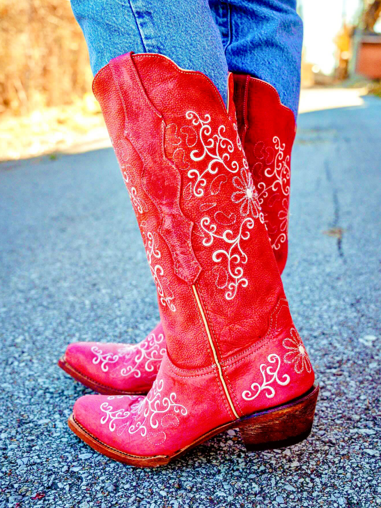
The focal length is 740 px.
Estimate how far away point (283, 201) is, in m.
0.926
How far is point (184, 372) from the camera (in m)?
0.826
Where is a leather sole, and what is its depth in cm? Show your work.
Position in the image: (248, 426)
Edges: (96, 451), (313, 416)
Apparent size = √((313 - 96)² + (451 - 416)²) = 220 px
Real size ≈ 24.0 cm
Depth = focal length × real size / apparent size = 740 × 24.0 / 220 = 80.7 cm
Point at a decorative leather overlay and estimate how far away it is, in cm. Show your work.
Position in the image: (152, 178)
Edges: (124, 60), (191, 284)
Apparent size = √((191 - 124)² + (284 - 60)²) = 234 px
Real size ≈ 24.3 cm
Depth = focal length × real size / apparent size = 740 × 24.3 / 234 = 76.8 cm
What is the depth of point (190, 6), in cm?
74.7
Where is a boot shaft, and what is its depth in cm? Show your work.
Position in the image: (192, 207)
Edges: (144, 54), (238, 354)
Apparent size = √((238 - 144)² + (354 - 54)²) = 314 px
Real size ≈ 33.4 cm
Depth = focal length × real size / apparent size = 740 × 33.4 / 314 = 78.7 cm
